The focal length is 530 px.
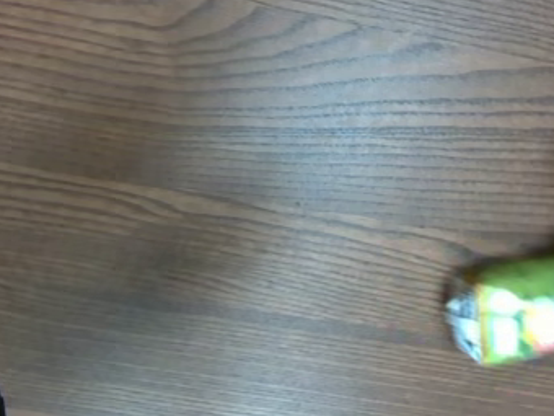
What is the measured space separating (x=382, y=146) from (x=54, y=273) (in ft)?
0.748

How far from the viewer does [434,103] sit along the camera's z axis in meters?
0.347

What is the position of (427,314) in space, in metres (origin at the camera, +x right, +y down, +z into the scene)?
(0.104, 0.073, 0.365)

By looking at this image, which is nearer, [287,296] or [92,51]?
[92,51]

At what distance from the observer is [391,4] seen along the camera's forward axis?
1.103 ft

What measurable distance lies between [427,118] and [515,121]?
2.38 inches

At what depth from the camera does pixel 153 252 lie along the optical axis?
0.343m

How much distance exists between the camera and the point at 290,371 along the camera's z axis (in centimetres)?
36.2

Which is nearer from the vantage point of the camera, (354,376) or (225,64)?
(225,64)

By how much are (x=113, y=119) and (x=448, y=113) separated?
21.5 centimetres

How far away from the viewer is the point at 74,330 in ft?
1.134

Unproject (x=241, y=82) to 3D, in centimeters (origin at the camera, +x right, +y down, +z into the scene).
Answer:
(-2.2, -7.9, 33.5)

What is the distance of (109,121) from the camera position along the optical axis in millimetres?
331

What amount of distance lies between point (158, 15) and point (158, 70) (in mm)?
33

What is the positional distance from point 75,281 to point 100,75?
0.132 m

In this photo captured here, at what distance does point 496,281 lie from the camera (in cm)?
33.6

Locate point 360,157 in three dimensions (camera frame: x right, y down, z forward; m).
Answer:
(0.055, -0.033, 0.347)

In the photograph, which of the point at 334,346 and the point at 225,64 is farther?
the point at 334,346

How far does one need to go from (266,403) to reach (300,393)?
0.025 m

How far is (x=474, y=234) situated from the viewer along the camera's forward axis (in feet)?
1.182

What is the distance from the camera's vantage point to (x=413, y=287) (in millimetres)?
361
